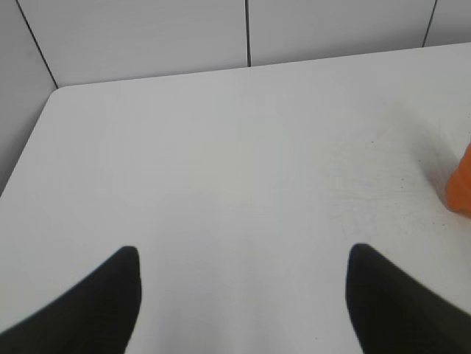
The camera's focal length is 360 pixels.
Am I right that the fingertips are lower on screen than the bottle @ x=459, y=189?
Yes.
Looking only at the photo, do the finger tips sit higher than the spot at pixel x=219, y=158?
No.
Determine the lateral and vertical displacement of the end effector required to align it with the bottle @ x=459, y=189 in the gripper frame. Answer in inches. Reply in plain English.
Go 10.6 inches to the right and 4.4 inches down.
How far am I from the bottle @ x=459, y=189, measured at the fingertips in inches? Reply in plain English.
approx 16.7 inches
